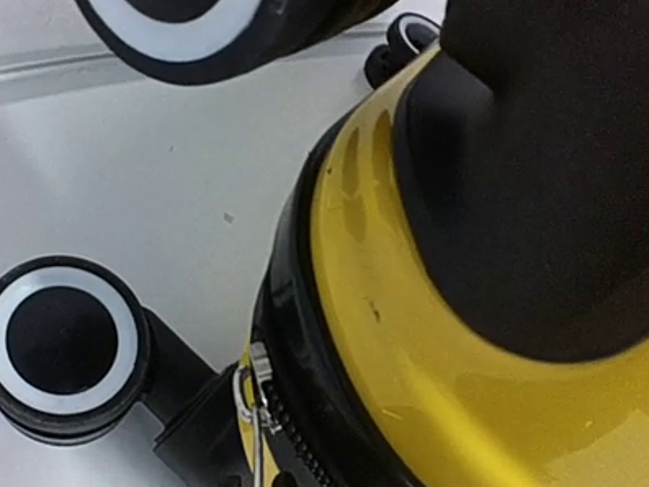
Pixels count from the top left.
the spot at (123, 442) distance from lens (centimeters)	18
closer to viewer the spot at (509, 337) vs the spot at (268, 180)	spot at (509, 337)
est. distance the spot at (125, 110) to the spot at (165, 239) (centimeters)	8
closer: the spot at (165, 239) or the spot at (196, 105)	spot at (165, 239)
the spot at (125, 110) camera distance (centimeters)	27
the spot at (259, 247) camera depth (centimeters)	26
